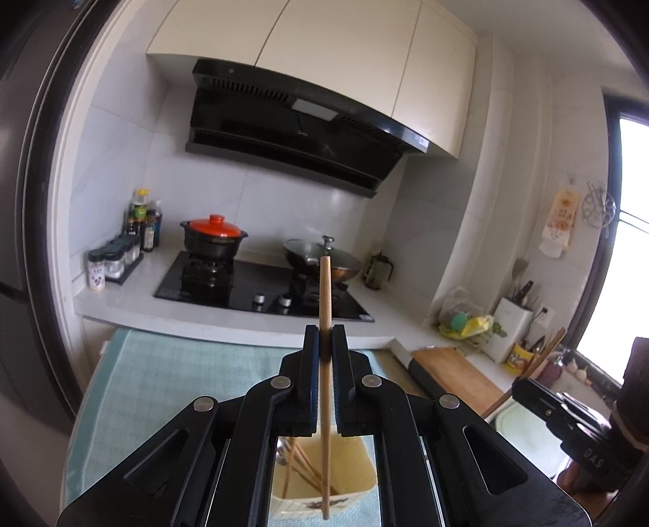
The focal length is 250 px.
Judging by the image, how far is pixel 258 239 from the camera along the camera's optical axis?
3.756ft

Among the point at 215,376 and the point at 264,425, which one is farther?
the point at 215,376

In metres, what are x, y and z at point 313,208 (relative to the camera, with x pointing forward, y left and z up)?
(1.182, 0.042, 0.286)

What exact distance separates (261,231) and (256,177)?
252mm

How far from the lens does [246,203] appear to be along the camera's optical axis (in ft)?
3.503

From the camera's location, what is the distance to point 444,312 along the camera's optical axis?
3.089ft

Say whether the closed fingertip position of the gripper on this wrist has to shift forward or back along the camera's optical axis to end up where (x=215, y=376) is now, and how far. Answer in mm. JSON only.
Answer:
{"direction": "forward", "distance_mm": 373}

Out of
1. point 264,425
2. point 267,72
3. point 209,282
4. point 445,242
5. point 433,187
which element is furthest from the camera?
point 433,187

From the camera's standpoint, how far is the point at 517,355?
73.7 centimetres

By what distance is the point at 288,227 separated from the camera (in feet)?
3.854

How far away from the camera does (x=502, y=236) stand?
86.2 centimetres

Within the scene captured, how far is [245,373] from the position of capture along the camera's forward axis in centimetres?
54.8

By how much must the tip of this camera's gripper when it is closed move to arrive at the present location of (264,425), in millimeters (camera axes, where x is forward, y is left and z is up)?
(-70, 16, -10)

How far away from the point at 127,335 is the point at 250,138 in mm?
800

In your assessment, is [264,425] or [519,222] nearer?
[264,425]

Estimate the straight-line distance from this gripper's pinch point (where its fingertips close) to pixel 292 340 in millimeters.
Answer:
587

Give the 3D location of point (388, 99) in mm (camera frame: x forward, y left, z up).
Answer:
(718, -235, 600)

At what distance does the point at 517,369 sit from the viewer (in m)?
0.726

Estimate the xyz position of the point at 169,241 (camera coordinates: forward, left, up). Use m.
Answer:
(0.991, 0.698, 0.125)

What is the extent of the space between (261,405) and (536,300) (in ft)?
3.814

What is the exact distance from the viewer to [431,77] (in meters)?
0.724

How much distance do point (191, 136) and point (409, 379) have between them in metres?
1.174

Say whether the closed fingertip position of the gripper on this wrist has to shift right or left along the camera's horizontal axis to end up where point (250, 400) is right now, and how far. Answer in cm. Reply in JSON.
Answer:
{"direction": "left", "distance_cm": 2.3}

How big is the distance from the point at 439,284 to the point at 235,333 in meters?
0.788

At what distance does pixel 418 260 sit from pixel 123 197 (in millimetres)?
1266

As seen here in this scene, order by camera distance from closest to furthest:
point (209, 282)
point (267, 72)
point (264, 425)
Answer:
point (264, 425), point (267, 72), point (209, 282)

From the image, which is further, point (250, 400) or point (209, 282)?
point (209, 282)
